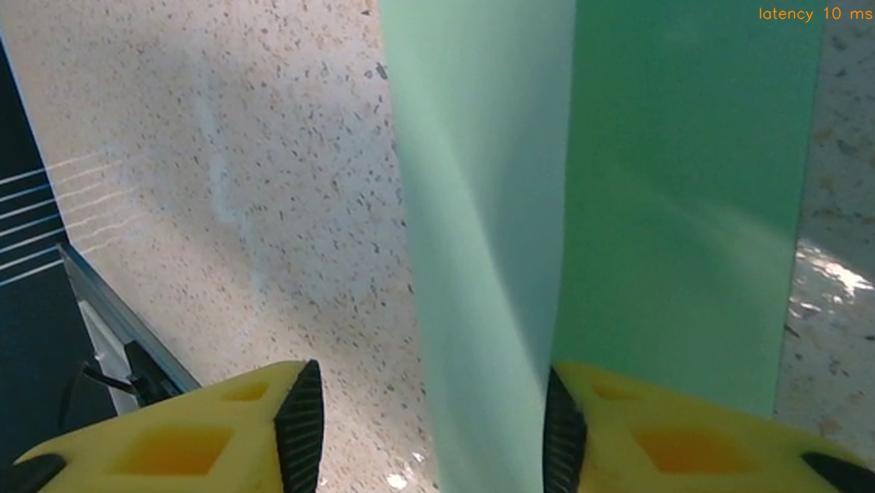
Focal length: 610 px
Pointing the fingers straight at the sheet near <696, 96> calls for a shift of 1.8 inches right and 1.4 inches up.
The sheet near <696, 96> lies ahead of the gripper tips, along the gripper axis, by 1.2 inches.
